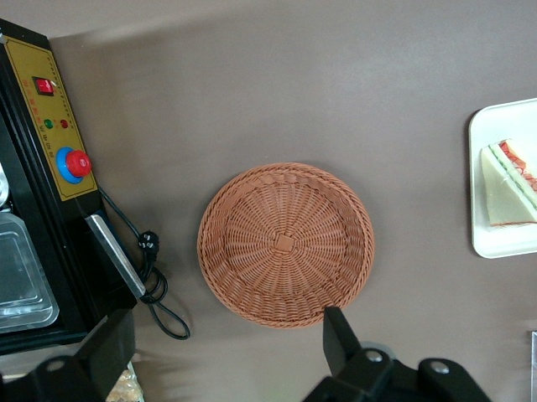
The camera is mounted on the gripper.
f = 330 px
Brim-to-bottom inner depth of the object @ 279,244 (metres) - 0.04 meters
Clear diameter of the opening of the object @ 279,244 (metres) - 0.27 meters
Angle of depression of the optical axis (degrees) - 77°
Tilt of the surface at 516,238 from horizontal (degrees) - 2°
